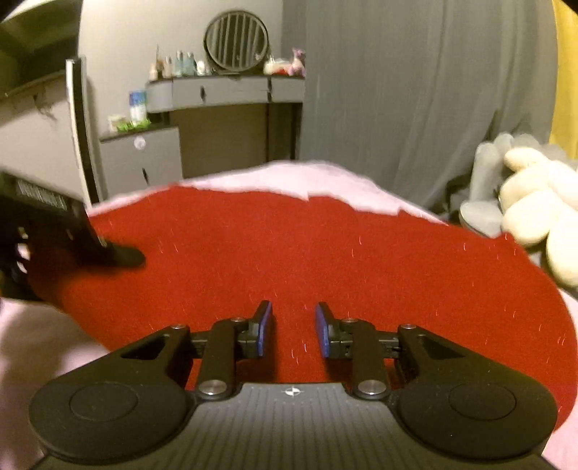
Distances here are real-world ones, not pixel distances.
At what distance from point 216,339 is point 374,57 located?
132.9 cm

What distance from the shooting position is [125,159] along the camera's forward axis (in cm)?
105.8

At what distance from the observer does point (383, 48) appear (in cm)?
92.2

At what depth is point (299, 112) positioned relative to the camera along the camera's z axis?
5.189 feet

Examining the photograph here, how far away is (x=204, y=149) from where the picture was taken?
1636 mm

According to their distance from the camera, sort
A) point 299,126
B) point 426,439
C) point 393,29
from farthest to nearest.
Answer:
1. point 299,126
2. point 393,29
3. point 426,439

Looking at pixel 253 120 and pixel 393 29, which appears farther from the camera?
pixel 253 120

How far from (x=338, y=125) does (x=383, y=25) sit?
0.603 metres

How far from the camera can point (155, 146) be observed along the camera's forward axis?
1116 mm

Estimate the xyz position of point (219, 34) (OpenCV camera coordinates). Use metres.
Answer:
(-0.460, -1.299, 1.251)

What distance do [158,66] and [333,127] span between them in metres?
1.081

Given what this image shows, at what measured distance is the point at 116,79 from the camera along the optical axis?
1.070 metres

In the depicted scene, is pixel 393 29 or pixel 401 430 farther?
pixel 393 29

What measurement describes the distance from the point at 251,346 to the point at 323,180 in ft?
1.415

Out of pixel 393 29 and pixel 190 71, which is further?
pixel 190 71

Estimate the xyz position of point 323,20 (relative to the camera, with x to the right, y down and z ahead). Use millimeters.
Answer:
(166, -1247, 1113)

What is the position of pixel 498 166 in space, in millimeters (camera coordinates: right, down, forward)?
(657, -247, 653)

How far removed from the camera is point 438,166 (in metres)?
0.931

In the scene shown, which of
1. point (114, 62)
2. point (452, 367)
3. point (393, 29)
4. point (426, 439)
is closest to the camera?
point (426, 439)

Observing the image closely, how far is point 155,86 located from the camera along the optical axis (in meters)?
1.032

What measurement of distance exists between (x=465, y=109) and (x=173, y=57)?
1526mm

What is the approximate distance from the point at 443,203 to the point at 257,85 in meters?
1.105

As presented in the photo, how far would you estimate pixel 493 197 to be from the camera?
28.12 inches
